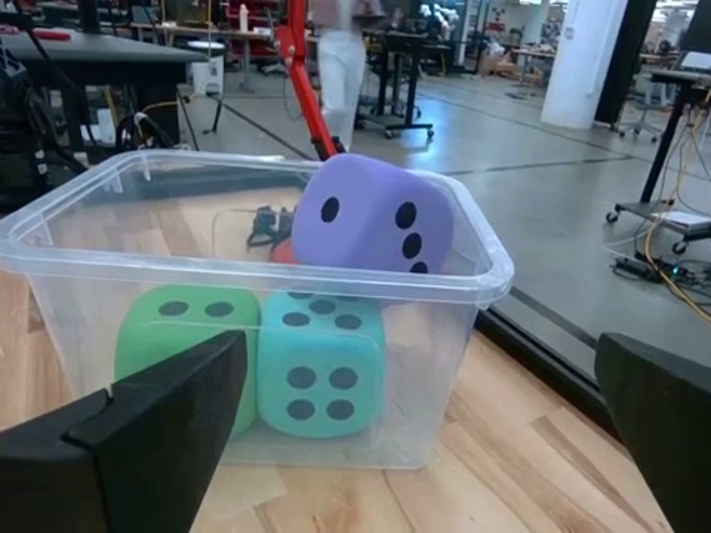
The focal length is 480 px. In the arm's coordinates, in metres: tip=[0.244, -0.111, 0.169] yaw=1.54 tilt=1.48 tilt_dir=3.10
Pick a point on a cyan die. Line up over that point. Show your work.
Cyan die: at (320, 357)
Going straight down, the gripper lands: below the picture
Gap right in the picture ≈ -0.032 m
Gap up in the picture ≈ 0.116 m
Picture right, in the arm's axes = (cos(yaw), sin(yaw)) = (cos(1.54), sin(1.54)) = (0.031, 1.000)
Picture up, in the arm's axes = (-sin(yaw), cos(yaw)) = (-1.000, 0.031)
Move = gap right * picture right + gap up * picture up = -0.032 * (0.031, 1.000) + 0.116 * (-1.000, 0.031) = (-0.117, -0.028) m
Goal = tip + move = (0.244, -0.111) + (-0.117, -0.028) = (0.127, -0.139) m
Distance to move = sqrt((-0.117)^2 + (-0.028)^2) = 0.120 m
Lined up before moving (within 0.02 m)? 0.120 >= 0.02, so no
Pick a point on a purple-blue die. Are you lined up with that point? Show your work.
Purple-blue die: at (372, 222)
Going straight down, the gripper lands: below the picture
Gap right in the picture ≈ -0.010 m
Gap up in the picture ≈ 0.176 m
Picture right, in the arm's axes = (cos(yaw), sin(yaw)) = (cos(1.54), sin(1.54)) = (0.031, 1.000)
Picture up, in the arm's axes = (-sin(yaw), cos(yaw)) = (-1.000, 0.031)
Move = gap right * picture right + gap up * picture up = -0.010 * (0.031, 1.000) + 0.176 * (-1.000, 0.031) = (-0.176, -0.005) m
Goal = tip + move = (0.244, -0.111) + (-0.176, -0.005) = (0.068, -0.116) m
Distance to move = sqrt((-0.176)^2 + (-0.005)^2) = 0.176 m
Lined up (within 0.02 m)? 0.176 >= 0.02, so no
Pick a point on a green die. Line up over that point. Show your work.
Green die: at (181, 313)
Going straight down, the gripper lands: below the picture
Gap right in the picture ≈ -0.099 m
Gap up in the picture ≈ 0.110 m
Picture right, in the arm's axes = (cos(yaw), sin(yaw)) = (cos(1.54), sin(1.54)) = (0.031, 1.000)
Picture up, in the arm's axes = (-sin(yaw), cos(yaw)) = (-1.000, 0.031)
Move = gap right * picture right + gap up * picture up = -0.099 * (0.031, 1.000) + 0.110 * (-1.000, 0.031) = (-0.113, -0.096) m
Goal = tip + move = (0.244, -0.111) + (-0.113, -0.096) = (0.131, -0.207) m
Distance to move = sqrt((-0.113)^2 + (-0.096)^2) = 0.148 m
Lined up before moving (within 0.02 m)? 0.148 >= 0.02, so no
